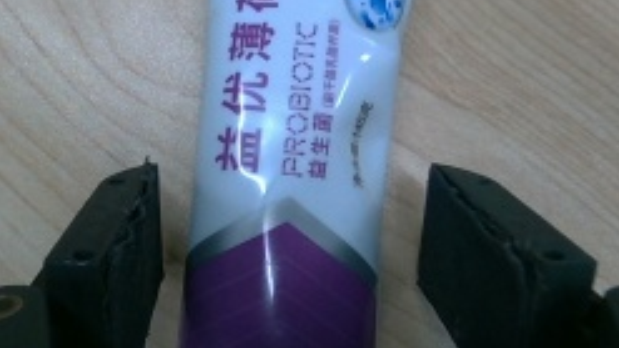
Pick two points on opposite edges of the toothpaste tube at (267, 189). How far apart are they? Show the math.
True span ≈ 3.5 cm
Edges: (197, 184), (382, 198)
Span in the image = √((382 − 197)² + (198 − 184)²) = 186 px
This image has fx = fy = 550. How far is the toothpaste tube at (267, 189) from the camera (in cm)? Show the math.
Distance = focal length × true span / span in the image = 550 × 3.5 / 186 = 10.3 cm
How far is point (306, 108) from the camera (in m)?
0.10
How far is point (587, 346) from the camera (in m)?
0.07
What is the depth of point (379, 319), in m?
0.11
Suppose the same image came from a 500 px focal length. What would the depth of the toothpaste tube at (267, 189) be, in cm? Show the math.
Distance = focal length × true span / span in the image = 500 × 3.5 / 186 = 9.4 cm
